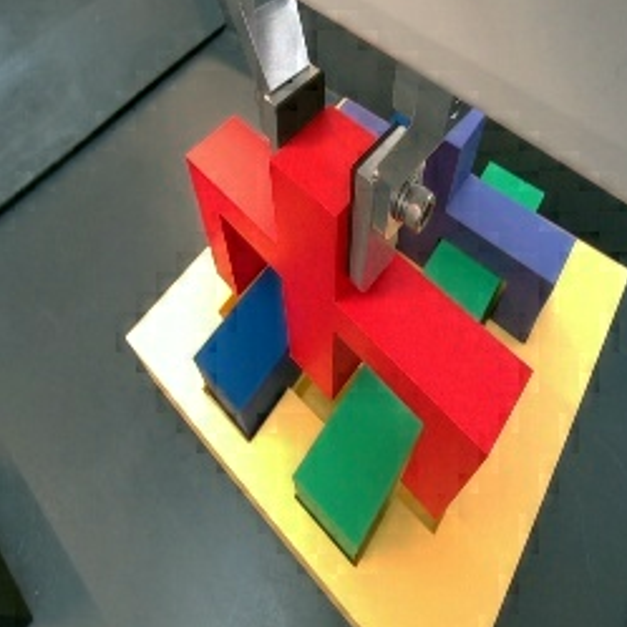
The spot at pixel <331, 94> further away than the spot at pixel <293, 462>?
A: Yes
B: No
A
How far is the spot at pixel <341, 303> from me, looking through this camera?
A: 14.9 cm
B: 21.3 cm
A
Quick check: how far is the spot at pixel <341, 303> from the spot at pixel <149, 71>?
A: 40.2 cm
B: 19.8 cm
A
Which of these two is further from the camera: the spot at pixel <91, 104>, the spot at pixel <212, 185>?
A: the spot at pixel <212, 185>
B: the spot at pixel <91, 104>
B
